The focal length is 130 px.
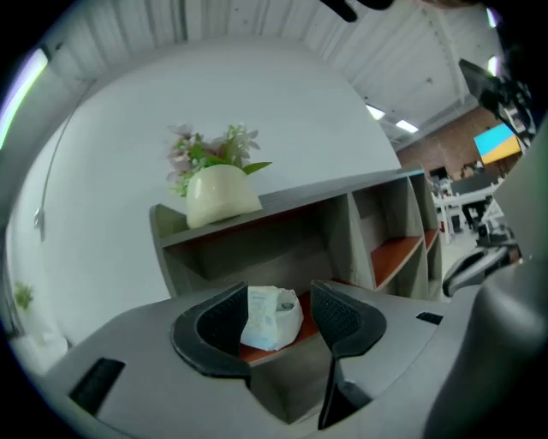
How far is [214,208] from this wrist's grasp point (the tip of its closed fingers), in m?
0.116

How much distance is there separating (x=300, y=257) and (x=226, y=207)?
0.227 meters

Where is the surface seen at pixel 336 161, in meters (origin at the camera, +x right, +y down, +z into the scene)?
(0.197, -0.194, 0.391)

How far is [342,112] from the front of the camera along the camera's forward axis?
458mm

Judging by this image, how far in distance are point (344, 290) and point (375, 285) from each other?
0.759ft

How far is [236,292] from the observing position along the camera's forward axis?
0.242 ft

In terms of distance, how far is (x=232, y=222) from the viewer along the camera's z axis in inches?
6.33

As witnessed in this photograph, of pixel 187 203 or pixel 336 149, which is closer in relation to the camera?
pixel 187 203

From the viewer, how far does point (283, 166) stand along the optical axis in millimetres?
341

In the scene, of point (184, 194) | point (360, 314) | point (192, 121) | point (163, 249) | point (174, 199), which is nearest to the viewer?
point (360, 314)

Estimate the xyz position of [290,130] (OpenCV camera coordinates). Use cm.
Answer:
(4.3, -28.5, 36.7)

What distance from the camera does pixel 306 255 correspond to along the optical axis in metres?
0.319

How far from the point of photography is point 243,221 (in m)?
0.165

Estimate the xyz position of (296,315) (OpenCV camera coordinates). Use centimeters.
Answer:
(3.0, 14.9, 17.0)

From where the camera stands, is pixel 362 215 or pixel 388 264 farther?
pixel 362 215

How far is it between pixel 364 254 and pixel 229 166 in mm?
277

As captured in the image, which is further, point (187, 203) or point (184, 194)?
point (184, 194)

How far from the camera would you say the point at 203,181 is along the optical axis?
15.6 cm

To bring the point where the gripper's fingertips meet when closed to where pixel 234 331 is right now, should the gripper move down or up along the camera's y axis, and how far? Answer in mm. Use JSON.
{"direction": "down", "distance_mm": 27}

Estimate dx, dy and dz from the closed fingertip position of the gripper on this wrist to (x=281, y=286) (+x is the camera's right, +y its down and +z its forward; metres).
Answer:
(0.002, 0.109, 0.180)

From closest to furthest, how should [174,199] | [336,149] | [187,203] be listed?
[187,203] < [174,199] < [336,149]

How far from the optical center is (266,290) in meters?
0.163

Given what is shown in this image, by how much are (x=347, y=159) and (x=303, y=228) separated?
0.309m

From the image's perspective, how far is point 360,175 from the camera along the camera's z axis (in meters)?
0.405

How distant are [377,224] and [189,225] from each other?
1.750ft

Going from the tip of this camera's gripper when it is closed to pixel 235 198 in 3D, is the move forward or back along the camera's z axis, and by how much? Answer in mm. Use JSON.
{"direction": "forward", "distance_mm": 56}

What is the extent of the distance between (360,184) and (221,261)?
337mm
